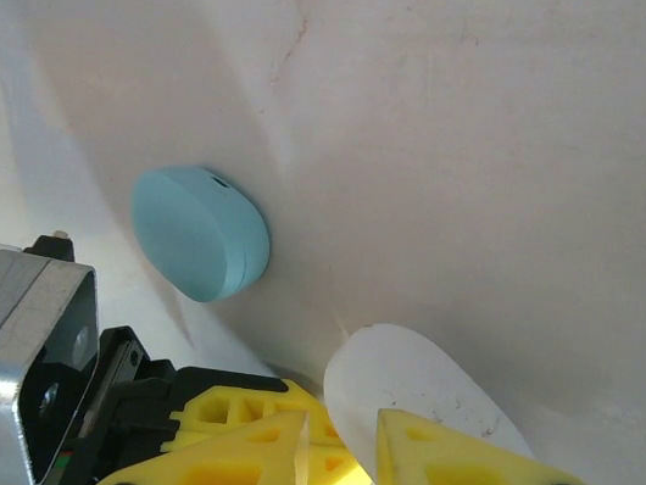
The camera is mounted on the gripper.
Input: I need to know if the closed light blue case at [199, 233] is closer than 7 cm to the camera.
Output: no
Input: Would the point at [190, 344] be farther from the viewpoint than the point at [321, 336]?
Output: yes
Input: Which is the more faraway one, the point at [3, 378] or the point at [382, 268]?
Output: The point at [382, 268], I'd say.
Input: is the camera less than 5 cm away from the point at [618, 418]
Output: no
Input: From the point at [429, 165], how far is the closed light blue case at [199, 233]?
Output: Looks like 8.1 cm.
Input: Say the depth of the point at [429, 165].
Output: About 13.1 cm from the camera.
